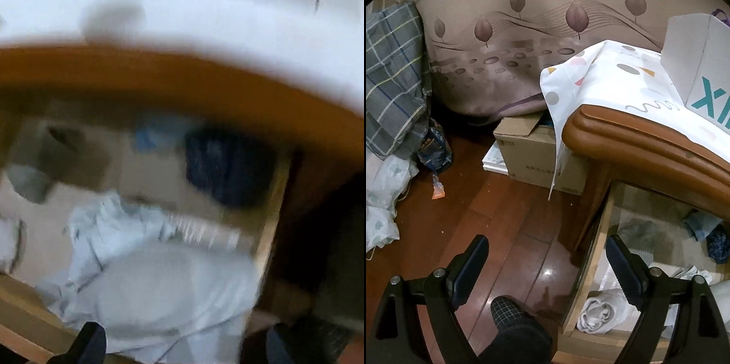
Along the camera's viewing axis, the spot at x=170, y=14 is 12.8 cm out.
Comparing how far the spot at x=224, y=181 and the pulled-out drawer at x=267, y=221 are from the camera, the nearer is the pulled-out drawer at x=267, y=221.
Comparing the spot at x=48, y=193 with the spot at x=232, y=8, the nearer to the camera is the spot at x=232, y=8.
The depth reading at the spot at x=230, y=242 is 31.0 cm.
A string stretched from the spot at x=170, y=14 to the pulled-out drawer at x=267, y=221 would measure 18.2 cm.
